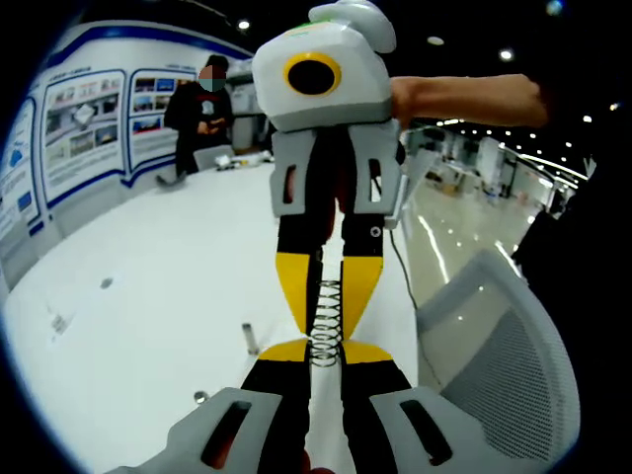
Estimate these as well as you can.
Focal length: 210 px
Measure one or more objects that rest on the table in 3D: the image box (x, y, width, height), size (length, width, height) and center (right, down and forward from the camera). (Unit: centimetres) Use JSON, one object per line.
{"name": "small metal cylinder", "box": [242, 323, 18, 33], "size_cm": [1.3, 0.9, 5.7], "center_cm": [-7.9, 12.6, 22.2]}

